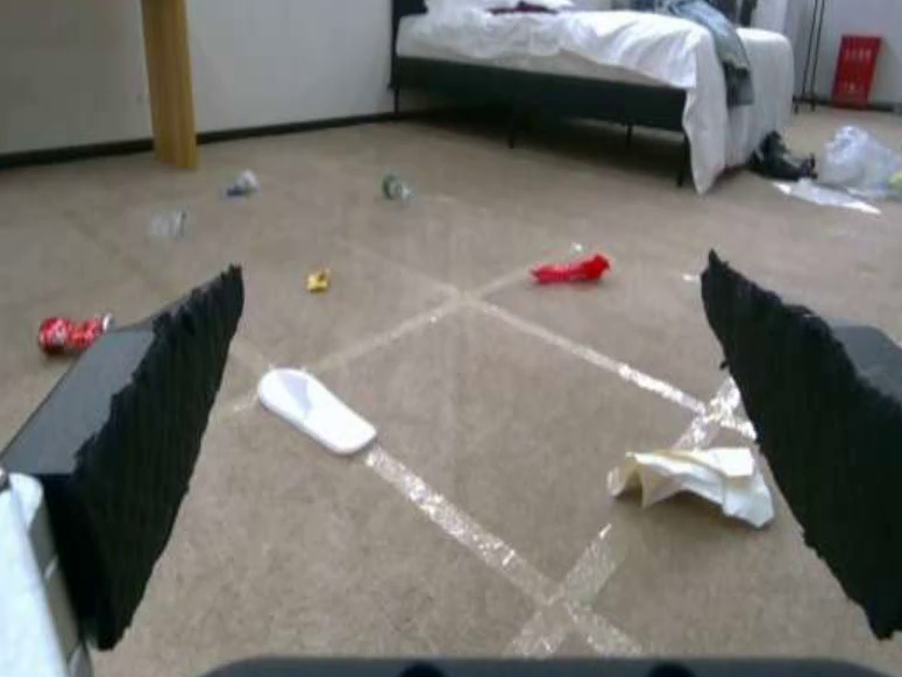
The breadth of the white slipper @ (291, 392) is about 3.3 inches.
The crushed red can @ (63, 337) and the white slipper @ (291, 392) sit about 19.1 inches from each other.
Between the crushed red can @ (63, 337) and the white tissue @ (726, 477), the one closer to the camera is the white tissue.
